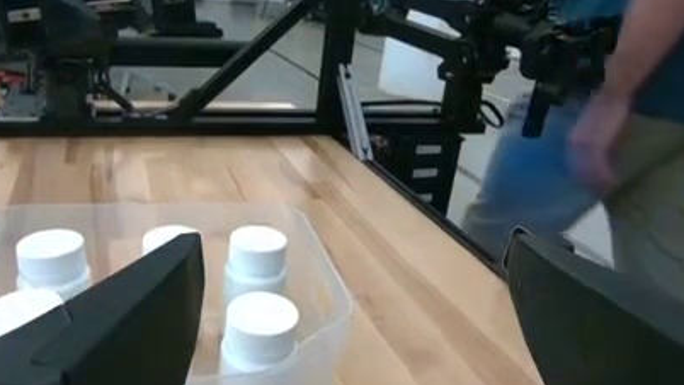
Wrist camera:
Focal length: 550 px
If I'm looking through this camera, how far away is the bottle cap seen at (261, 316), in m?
0.297
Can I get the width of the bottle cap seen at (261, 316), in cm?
3.5
